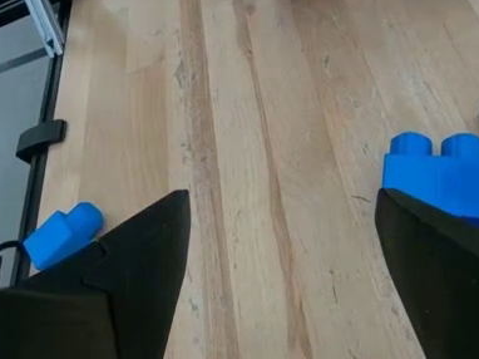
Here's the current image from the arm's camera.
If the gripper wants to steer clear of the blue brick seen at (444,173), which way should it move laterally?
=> left
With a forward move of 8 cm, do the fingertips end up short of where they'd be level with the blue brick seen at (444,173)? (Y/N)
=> Y
